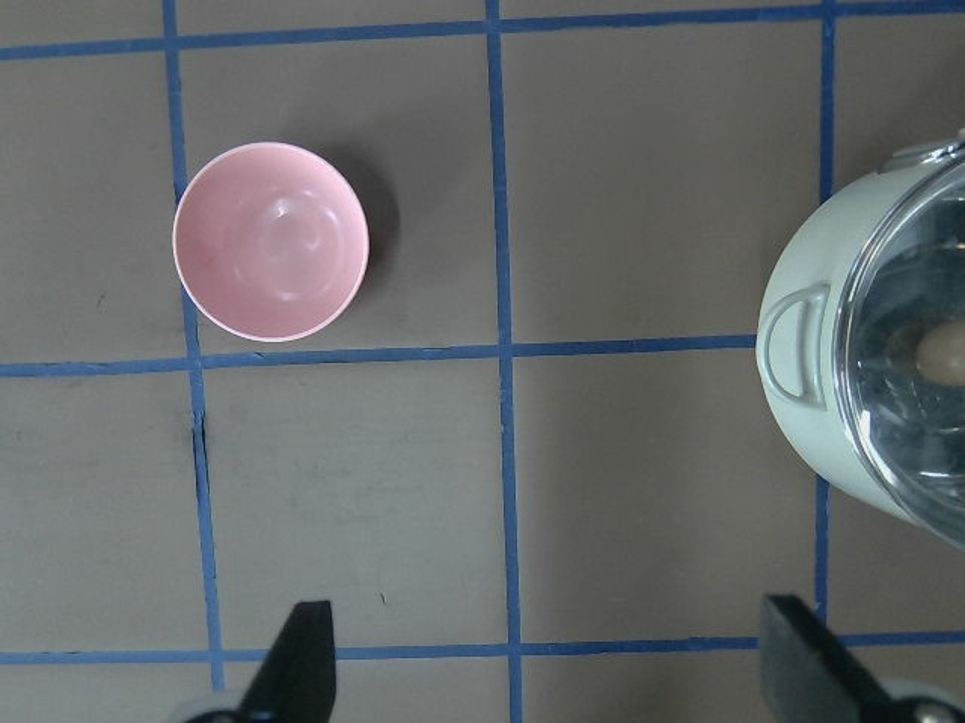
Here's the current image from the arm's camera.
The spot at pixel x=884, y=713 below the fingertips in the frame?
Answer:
yes
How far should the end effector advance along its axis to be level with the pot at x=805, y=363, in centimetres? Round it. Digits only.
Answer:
26
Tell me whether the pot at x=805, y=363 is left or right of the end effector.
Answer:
right
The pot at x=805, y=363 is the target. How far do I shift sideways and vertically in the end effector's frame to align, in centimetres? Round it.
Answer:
18 to the right, then 3 up
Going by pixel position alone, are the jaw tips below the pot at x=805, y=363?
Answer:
yes
